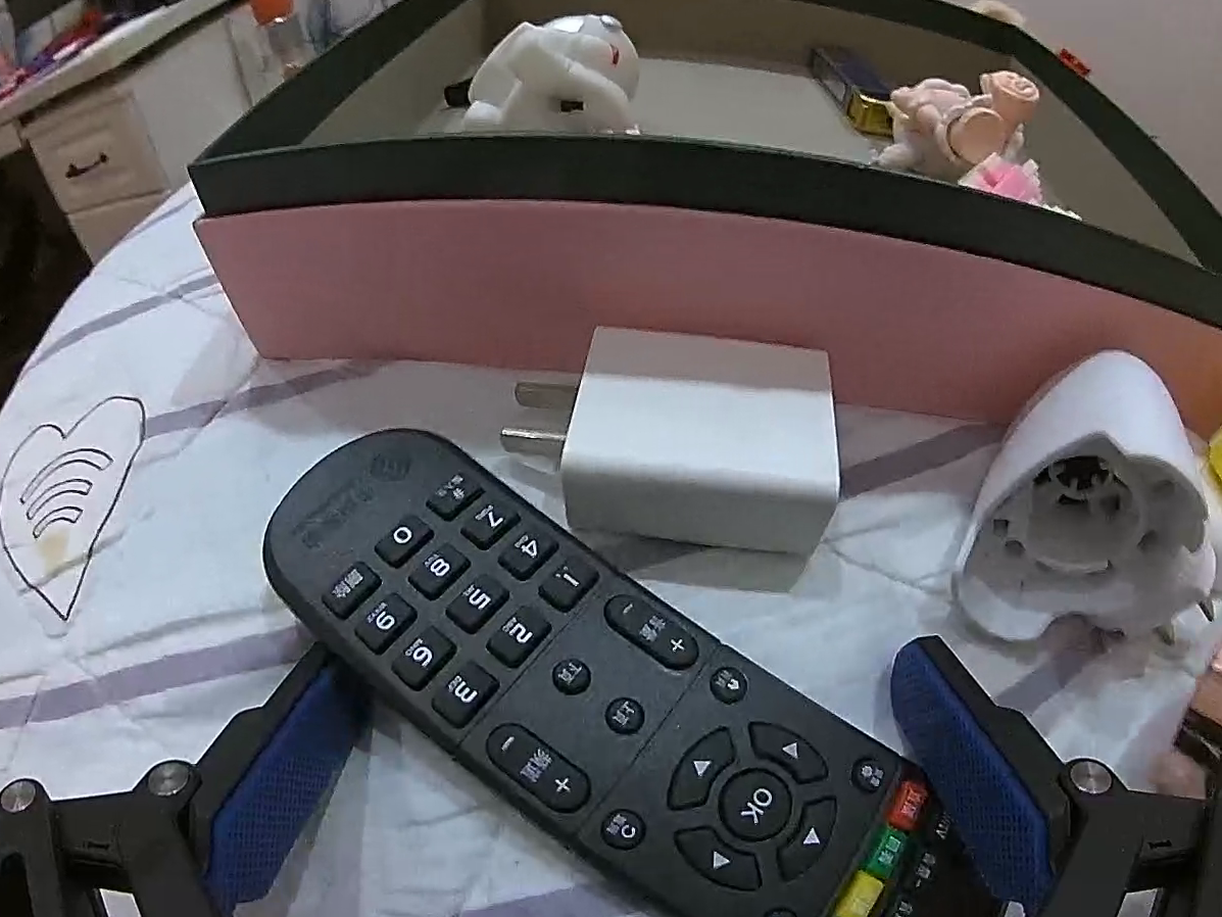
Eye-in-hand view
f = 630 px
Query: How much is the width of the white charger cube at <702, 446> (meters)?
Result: 0.049 m.
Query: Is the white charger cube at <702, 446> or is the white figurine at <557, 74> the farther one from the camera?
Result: The white figurine.
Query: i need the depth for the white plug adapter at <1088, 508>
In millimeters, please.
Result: 103 mm.
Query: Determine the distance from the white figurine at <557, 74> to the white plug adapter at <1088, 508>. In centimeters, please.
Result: 16.9 cm.
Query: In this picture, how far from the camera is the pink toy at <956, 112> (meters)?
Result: 0.149 m.
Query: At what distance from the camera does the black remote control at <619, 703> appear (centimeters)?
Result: 9.0 cm.
